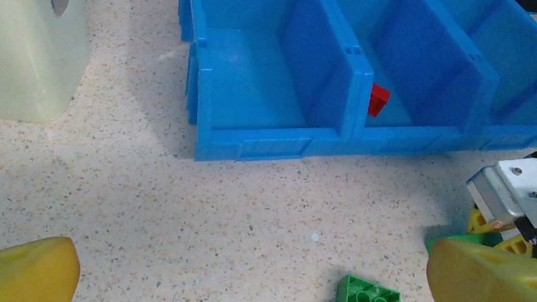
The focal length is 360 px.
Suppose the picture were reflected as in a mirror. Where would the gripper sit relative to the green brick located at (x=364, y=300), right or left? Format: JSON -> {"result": "right"}
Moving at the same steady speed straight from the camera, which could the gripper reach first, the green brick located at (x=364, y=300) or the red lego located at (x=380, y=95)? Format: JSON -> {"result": "the green brick"}
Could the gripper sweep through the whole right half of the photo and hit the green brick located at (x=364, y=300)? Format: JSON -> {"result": "yes"}
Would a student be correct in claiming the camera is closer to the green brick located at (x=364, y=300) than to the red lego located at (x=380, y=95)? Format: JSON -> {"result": "yes"}
